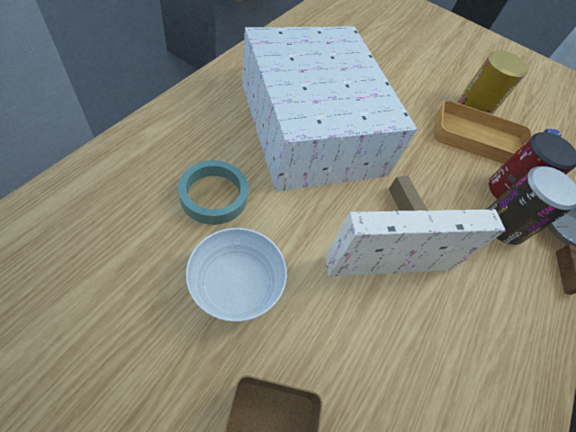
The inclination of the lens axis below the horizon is 57 degrees.
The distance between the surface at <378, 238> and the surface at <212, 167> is 26.6 cm.
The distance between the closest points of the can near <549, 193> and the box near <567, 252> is 4.9 cm.
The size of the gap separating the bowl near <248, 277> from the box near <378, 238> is 6.6 cm.
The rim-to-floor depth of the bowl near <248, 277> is 3.8 cm.
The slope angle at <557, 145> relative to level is 0 degrees.
